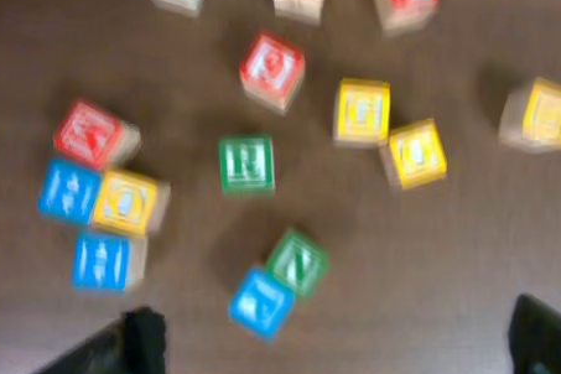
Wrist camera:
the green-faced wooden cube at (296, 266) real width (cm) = 3
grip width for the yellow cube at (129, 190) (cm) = 3
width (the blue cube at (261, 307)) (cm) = 3
